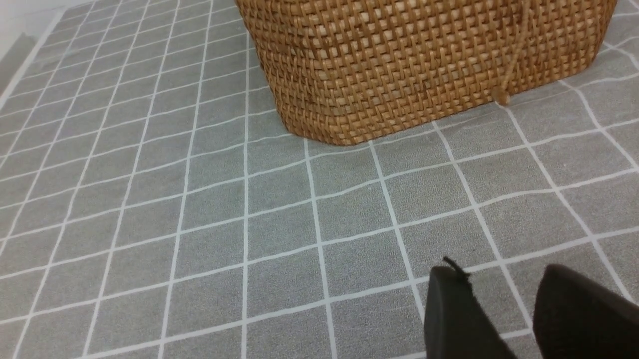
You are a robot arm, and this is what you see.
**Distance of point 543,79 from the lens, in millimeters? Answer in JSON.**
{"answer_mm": 331}

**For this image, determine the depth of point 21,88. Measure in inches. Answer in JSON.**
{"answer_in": 21.5}

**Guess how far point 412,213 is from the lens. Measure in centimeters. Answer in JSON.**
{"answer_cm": 27.8}

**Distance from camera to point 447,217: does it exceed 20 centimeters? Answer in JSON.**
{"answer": true}

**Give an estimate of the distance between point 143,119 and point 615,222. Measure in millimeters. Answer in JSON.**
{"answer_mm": 385}

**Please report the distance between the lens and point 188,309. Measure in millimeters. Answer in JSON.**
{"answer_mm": 264}

